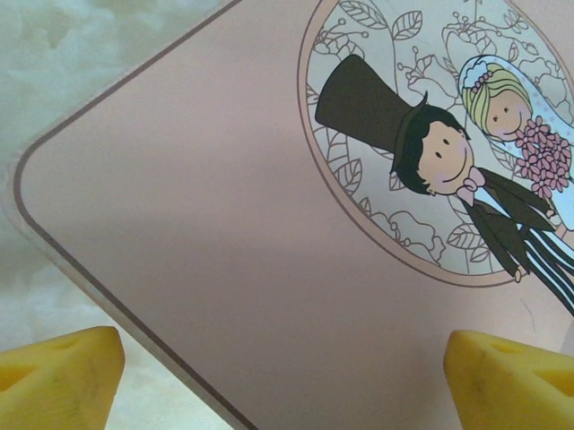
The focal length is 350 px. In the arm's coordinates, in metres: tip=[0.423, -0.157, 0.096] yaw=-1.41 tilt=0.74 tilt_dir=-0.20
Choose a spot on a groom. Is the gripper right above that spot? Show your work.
Groom: pixel (361, 107)
Going straight down, the gripper lands at: (232, 325)
Gap right in the picture ≈ 0.071 m
Gap up in the picture ≈ 0.123 m
Picture right, in the arm's axes = (cos(yaw), sin(yaw)) = (cos(-1.41), sin(-1.41)) = (0.160, -0.987)
Picture up, in the arm's axes = (-sin(yaw), cos(yaw)) = (0.987, 0.160)
Move = gap right × picture right + gap up × picture up = 0.071 × (0.160, -0.987) + 0.123 × (0.987, 0.160) = (0.133, -0.050) m
Goal = tip + move = (0.423, -0.157) + (0.133, -0.050) = (0.556, -0.207) m
Length of the move = √(0.133² + (-0.050)²) = 0.142 m
Lined up (within 0.02 m)? 0.142 ≥ 0.02, so no
